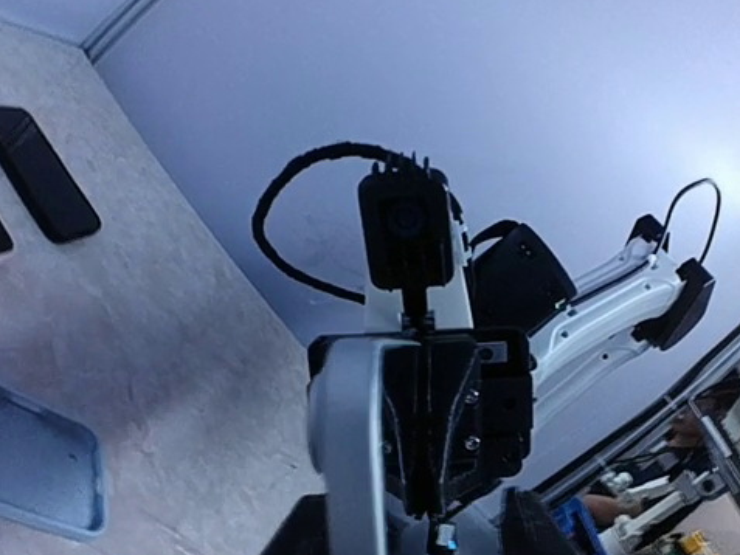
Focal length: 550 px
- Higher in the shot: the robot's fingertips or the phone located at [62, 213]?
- In the shot, the phone located at [62, 213] appears higher than the robot's fingertips.
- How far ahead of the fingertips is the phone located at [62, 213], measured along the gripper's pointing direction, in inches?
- Around 12.1 inches forward.
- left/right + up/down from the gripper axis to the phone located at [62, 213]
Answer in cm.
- You'd move 29.3 centimetres to the left and 6.4 centimetres down.
